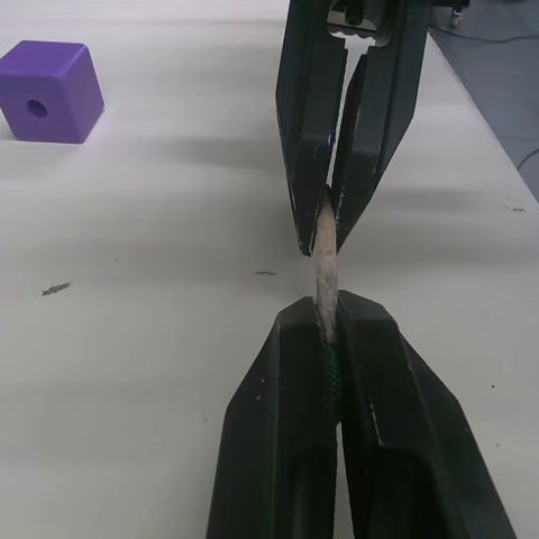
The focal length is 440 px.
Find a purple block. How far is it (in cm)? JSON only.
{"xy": [45, 90], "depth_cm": 16.4}
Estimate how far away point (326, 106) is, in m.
0.104
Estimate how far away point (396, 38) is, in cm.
10.8
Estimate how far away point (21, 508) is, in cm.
9.1
